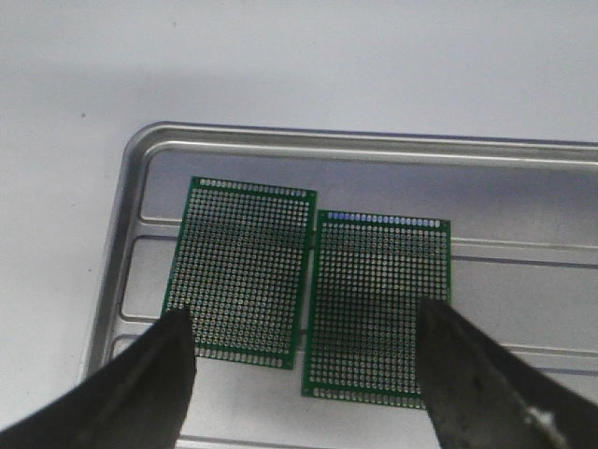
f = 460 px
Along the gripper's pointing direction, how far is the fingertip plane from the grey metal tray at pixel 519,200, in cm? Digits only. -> 10.5
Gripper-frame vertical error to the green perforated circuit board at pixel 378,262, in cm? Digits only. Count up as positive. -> -2.2
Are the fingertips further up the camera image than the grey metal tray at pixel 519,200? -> no
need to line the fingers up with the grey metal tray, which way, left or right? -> right
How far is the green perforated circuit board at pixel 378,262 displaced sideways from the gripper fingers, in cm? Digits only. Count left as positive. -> -3.4
